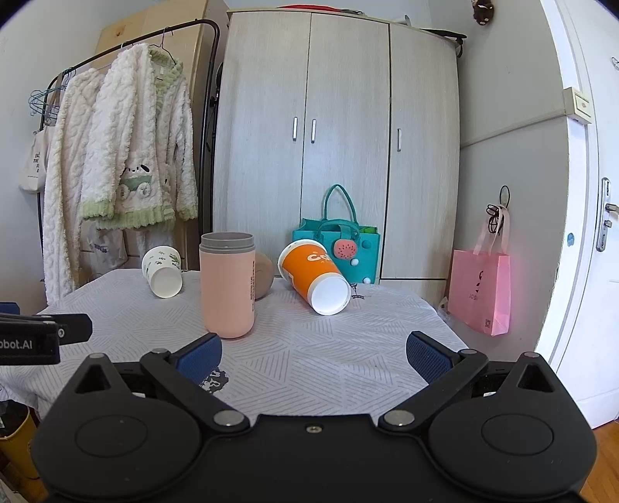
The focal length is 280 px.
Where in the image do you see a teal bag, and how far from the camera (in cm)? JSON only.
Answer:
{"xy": [341, 247], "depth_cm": 93.7}

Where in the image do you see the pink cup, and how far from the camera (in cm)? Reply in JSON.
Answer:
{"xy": [228, 284], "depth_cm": 28.6}

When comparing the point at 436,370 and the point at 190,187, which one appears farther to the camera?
the point at 190,187

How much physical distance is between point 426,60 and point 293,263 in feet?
4.00

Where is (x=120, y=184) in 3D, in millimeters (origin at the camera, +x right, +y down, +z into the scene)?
(-579, -258, 704)

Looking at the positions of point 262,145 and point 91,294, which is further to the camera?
point 262,145

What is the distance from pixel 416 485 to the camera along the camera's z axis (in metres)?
0.04

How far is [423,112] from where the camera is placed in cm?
104.7

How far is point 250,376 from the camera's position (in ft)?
0.81

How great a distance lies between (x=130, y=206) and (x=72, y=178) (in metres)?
0.32

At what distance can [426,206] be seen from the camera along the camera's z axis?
1151 mm

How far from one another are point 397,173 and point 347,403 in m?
1.07

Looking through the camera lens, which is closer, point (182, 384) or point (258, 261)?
point (182, 384)

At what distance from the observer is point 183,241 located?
1.21 m

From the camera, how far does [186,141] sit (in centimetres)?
94.2

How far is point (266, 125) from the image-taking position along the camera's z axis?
3.336 feet

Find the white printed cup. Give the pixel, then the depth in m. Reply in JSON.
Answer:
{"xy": [162, 272], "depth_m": 0.389}

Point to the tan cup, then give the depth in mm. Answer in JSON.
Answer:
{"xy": [264, 280], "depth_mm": 422}

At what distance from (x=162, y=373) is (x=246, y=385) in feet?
0.59

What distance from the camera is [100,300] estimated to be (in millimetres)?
361

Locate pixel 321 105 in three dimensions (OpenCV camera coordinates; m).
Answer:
(0.039, -0.655, 1.012)

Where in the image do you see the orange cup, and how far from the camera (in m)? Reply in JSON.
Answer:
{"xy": [315, 276], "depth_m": 0.388}

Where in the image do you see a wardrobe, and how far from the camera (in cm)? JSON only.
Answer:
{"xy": [341, 116], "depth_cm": 103.1}
